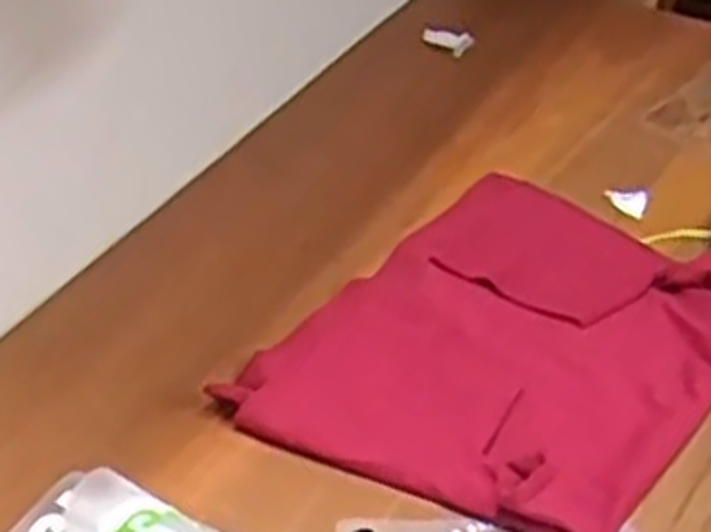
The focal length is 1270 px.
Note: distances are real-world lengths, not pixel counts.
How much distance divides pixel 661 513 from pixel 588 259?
1.188 feet

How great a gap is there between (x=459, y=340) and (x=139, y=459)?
329mm

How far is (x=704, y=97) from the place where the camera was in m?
1.654

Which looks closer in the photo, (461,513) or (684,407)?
(461,513)

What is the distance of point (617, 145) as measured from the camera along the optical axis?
1.525 m

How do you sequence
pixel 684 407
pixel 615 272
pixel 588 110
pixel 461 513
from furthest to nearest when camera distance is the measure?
1. pixel 588 110
2. pixel 615 272
3. pixel 684 407
4. pixel 461 513

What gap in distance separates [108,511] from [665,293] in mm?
630

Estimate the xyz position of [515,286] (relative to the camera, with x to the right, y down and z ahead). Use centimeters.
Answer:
(16.3, 2.1, 129.6)

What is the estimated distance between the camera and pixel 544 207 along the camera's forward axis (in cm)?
142.2

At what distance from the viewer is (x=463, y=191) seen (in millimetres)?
1491

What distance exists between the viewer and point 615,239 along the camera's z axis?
1.397 m

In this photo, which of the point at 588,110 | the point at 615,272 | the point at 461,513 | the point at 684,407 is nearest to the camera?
the point at 461,513

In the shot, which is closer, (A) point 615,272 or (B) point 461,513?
(B) point 461,513

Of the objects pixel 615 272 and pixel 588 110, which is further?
pixel 588 110

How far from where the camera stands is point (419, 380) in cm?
117.4

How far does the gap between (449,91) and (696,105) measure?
1.047 ft

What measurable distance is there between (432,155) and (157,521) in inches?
26.78

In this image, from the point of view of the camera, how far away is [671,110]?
1.646m

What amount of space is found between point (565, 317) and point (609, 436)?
0.162 metres

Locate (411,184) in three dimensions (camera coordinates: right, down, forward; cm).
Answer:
(6.4, -9.4, 146.8)

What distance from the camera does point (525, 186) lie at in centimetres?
144.9

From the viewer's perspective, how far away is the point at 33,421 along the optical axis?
3.657 feet

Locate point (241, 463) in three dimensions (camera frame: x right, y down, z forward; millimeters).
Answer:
(-99, 172, 1098)
